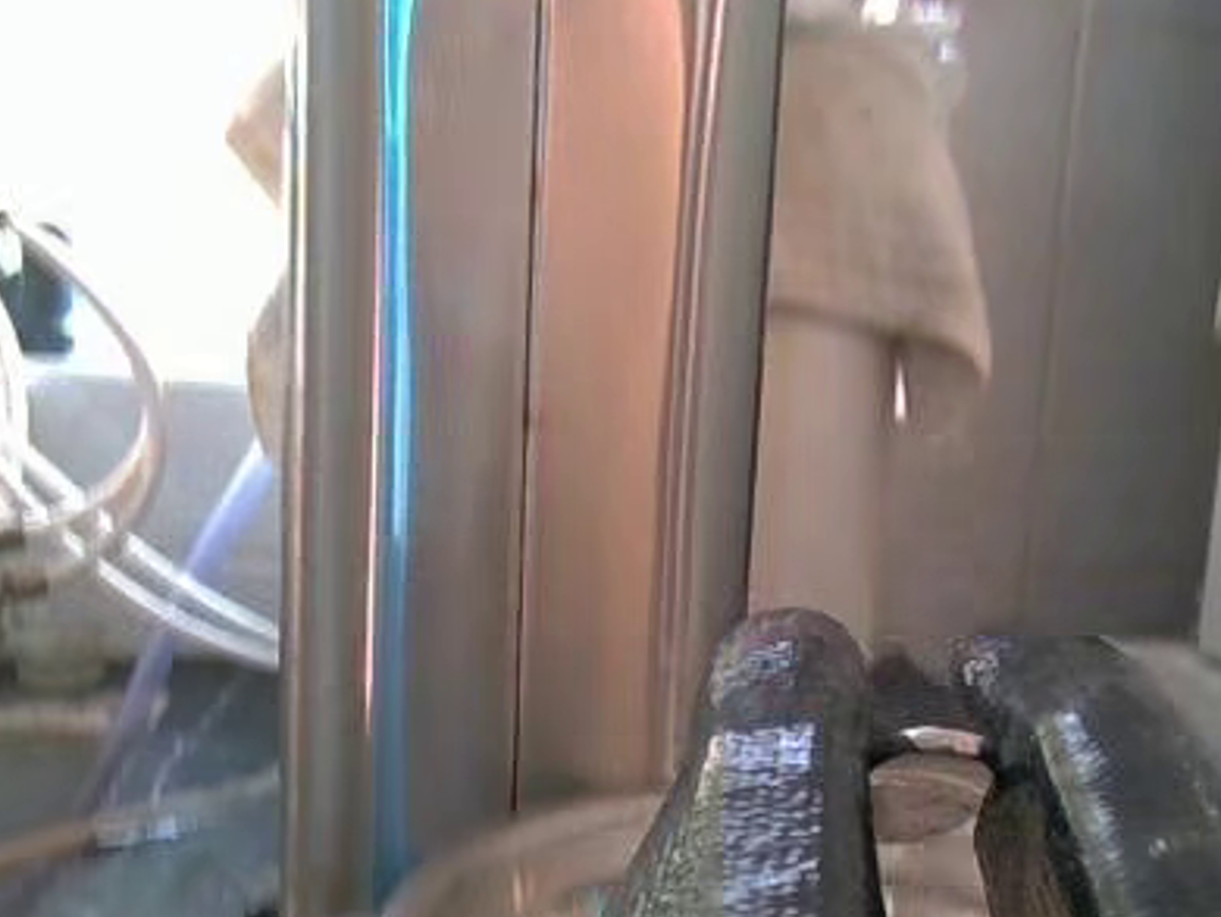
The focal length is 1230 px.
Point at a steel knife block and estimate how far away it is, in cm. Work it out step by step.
Position in the image: (533, 161)
Endpoints: (292, 408), (752, 437)
Span in the image = sqrt((752 - 292)**2 + (437 - 408)**2) = 461 px
Physical span ~ 10.6 cm
Depth = focal length * physical span / span in the image = 1230 * 10.6 / 461 = 28.3 cm
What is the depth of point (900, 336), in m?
0.461
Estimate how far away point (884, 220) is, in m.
0.450
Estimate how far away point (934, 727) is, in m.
0.089
